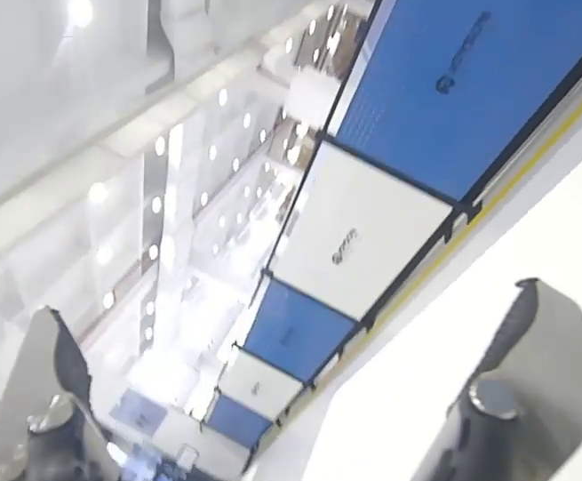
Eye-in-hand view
Determine whether the spot at <184, 262> is positioned farther from the camera than the spot at <407, 87>.
(A) Yes
(B) No
A
What's the depth of the spot at <85, 18> in this frame?
(A) 7.7 m
(B) 14.4 m
(C) 4.1 m
(D) 26.9 m
C
Camera distance of the spot at <56, 106>?
(A) 4.3 m
(B) 2.2 m
A
